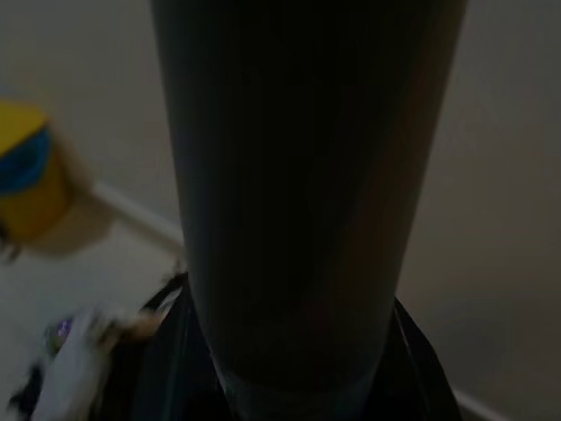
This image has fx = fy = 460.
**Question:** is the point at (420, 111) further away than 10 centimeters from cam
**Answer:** No.

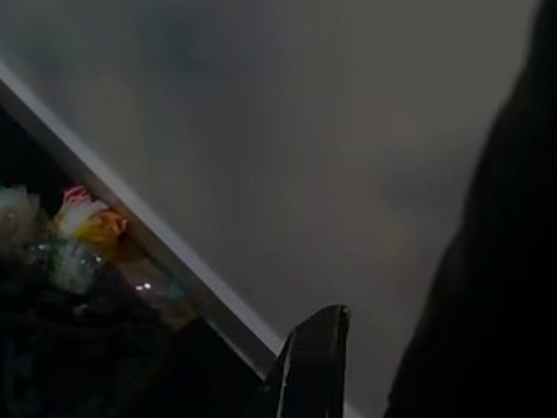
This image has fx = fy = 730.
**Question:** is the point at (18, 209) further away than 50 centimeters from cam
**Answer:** Yes.

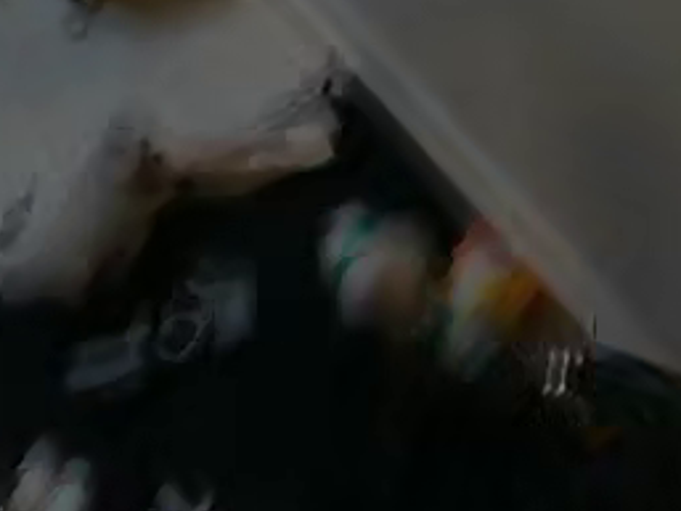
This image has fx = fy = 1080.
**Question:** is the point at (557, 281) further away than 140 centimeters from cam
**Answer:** No.

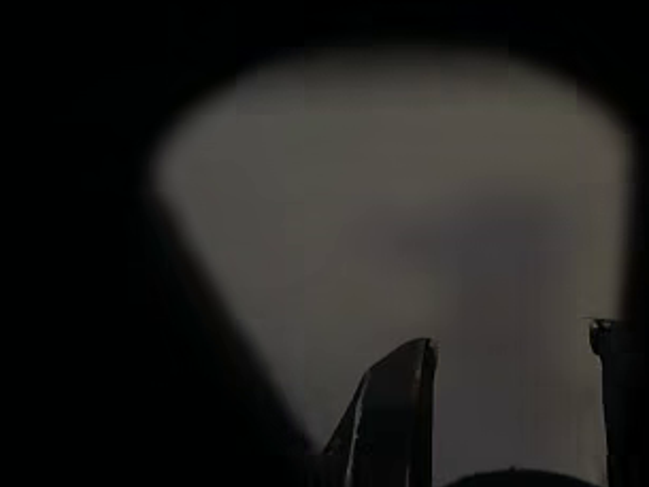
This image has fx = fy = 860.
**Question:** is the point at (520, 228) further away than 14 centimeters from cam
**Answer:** Yes.

